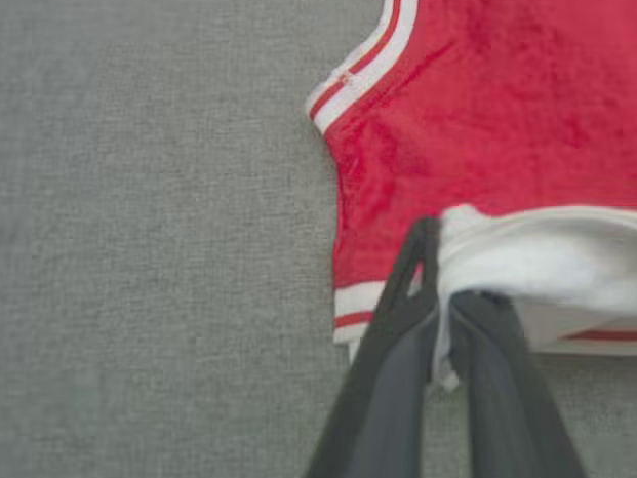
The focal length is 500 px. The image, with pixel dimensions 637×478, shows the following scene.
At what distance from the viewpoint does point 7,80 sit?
0.763 feet

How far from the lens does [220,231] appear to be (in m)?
0.189

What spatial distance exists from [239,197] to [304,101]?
4.8cm

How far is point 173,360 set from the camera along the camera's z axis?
0.574 ft

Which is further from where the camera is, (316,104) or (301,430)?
(316,104)

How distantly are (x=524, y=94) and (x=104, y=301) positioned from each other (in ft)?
0.565

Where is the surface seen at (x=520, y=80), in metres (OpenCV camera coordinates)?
(0.083, -0.066, 0.193)

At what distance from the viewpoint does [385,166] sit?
185mm

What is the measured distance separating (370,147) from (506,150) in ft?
0.172

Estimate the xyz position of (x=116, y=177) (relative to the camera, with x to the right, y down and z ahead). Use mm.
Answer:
(-73, -23, 203)

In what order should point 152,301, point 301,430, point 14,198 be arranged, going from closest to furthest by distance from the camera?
point 301,430 < point 152,301 < point 14,198

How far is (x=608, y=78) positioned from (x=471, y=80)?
57mm

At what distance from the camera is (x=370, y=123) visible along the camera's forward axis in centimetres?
19.2

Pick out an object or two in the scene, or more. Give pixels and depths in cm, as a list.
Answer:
- neckline (394, 0): 21.8 cm

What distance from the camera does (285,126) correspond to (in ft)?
0.663

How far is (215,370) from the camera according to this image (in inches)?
6.77

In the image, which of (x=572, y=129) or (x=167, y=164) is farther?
(x=167, y=164)

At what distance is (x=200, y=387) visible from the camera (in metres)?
0.171
